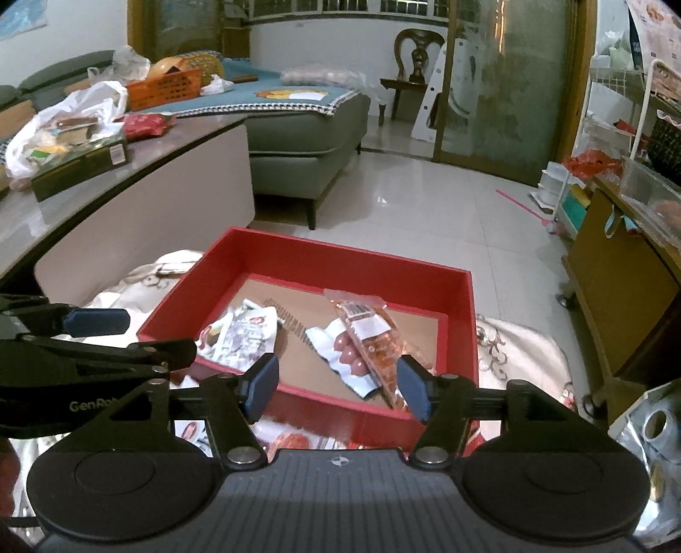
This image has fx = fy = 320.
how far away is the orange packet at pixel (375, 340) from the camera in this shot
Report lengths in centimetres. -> 26.7
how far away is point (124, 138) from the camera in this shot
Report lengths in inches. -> 15.5
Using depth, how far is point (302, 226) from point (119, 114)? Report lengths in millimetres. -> 675
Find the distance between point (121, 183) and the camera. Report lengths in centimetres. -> 37.3
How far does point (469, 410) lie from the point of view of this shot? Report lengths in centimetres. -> 7.6
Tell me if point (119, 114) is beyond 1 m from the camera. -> no
